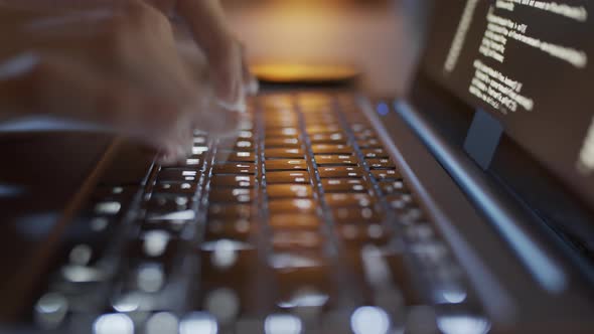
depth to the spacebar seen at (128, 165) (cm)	32.5
